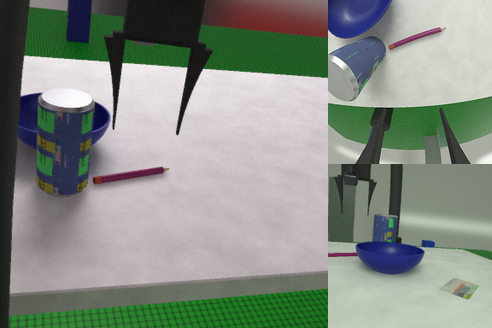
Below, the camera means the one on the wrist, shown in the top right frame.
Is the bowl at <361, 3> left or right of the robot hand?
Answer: Left.
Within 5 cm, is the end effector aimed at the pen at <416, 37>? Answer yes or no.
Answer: No.
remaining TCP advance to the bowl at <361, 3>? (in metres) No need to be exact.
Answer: Approx. 0.09 m.
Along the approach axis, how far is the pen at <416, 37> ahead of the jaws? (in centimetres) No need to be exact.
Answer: Approx. 9 cm.
